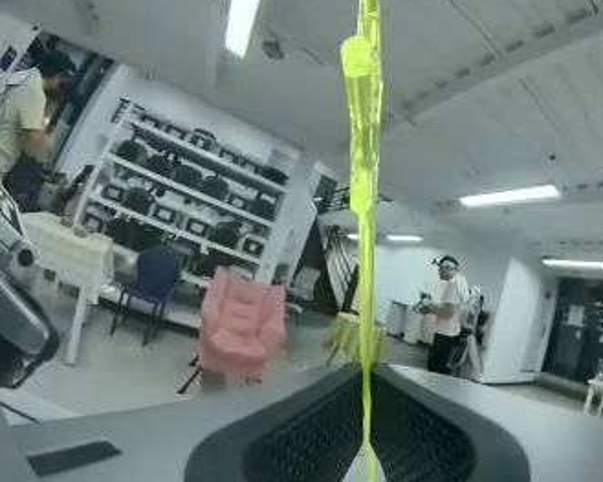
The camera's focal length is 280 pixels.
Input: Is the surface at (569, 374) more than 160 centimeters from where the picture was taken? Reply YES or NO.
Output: YES
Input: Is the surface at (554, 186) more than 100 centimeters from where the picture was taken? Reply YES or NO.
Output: YES
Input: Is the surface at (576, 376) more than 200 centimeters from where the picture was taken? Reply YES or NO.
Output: YES
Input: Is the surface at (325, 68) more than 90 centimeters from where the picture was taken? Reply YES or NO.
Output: YES
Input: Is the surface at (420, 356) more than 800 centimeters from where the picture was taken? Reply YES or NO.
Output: NO
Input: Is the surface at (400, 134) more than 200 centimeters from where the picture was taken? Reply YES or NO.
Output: YES
